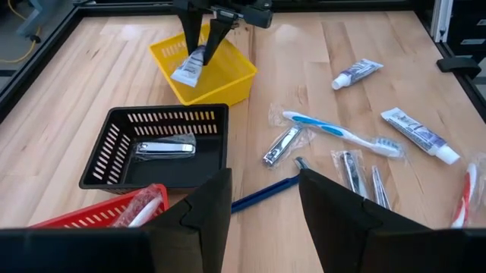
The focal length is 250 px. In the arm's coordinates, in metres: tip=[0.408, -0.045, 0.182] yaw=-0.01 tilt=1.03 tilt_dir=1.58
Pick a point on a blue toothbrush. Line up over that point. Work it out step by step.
Blue toothbrush: pixel (342, 133)
Going straight down, the gripper lands at: (262, 269)
Error right in the picture ≈ 0.113 m
Error up in the picture ≈ 0.157 m
Picture right, in the arm's axes = (cos(yaw), sin(yaw)) = (cos(-0.01), sin(-0.01)) = (1.000, -0.010)
Picture up, in the arm's axes = (-sin(yaw), cos(yaw)) = (0.010, 1.000)
Move = error right × picture right + error up × picture up = 0.113 × (1.000, -0.010) + 0.157 × (0.010, 1.000) = (0.115, 0.156) m
New position = tip + move = (0.408, -0.045) + (0.115, 0.156) = (0.523, 0.111) m
Length of the move = √(0.115² + 0.156²) = 0.194 m
Lined up before moving (within 0.02 m)? 0.194 ≥ 0.02, so no
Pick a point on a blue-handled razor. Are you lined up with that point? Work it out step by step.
Blue-handled razor: pixel (265, 192)
Going straight down, the gripper lands at: (262, 269)
Error right in the picture ≈ 0.006 m
Error up in the picture ≈ 0.080 m
Picture right, in the arm's axes = (cos(yaw), sin(yaw)) = (cos(-0.01), sin(-0.01)) = (1.000, -0.010)
Picture up, in the arm's axes = (-sin(yaw), cos(yaw)) = (0.010, 1.000)
Move = error right × picture right + error up × picture up = 0.006 × (1.000, -0.010) + 0.080 × (0.010, 1.000) = (0.007, 0.080) m
New position = tip + move = (0.408, -0.045) + (0.007, 0.080) = (0.415, 0.035) m
Length of the move = √(0.007² + 0.080²) = 0.080 m
Lined up (within 0.02 m)? 0.080 ≥ 0.02, so no
